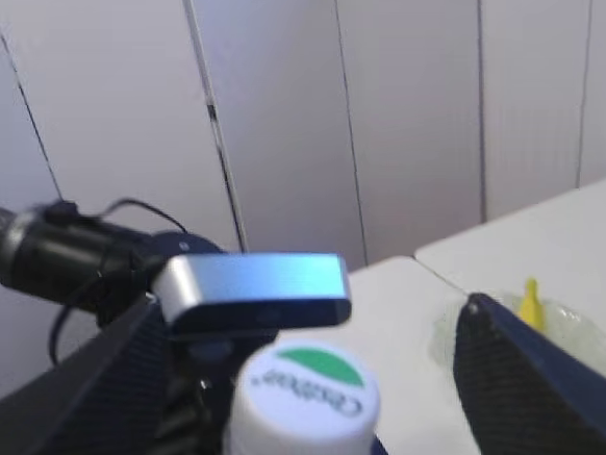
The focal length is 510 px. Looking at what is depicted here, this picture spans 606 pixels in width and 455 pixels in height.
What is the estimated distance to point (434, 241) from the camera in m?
1.727

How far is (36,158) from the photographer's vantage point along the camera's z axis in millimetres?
1207

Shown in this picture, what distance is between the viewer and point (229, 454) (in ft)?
0.386

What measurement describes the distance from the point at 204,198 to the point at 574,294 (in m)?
0.879

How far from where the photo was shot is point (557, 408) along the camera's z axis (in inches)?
2.99

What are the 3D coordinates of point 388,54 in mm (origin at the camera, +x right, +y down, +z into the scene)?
(241, -486, 1412)

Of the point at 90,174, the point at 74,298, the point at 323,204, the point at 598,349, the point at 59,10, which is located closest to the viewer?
the point at 74,298

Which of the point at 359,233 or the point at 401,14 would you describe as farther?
the point at 359,233

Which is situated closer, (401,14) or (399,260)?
(399,260)

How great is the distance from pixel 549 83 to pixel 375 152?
0.498m

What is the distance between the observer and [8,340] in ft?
4.296

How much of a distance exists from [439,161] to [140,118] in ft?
2.970

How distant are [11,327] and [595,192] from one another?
140.6 centimetres

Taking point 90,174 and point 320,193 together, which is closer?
point 90,174

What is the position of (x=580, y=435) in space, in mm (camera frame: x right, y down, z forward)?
(37, 28, 70)

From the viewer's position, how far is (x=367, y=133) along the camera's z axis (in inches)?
58.93

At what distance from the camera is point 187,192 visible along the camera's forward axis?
1.316 m

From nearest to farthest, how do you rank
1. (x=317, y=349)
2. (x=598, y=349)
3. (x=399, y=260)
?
(x=317, y=349)
(x=598, y=349)
(x=399, y=260)

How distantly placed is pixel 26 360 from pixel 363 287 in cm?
94.3

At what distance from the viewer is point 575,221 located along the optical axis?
3.336 feet

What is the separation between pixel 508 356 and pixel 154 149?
1247 mm

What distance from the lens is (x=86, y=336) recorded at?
1.384 m

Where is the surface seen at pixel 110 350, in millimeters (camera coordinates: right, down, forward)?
(-34, 22, 93)
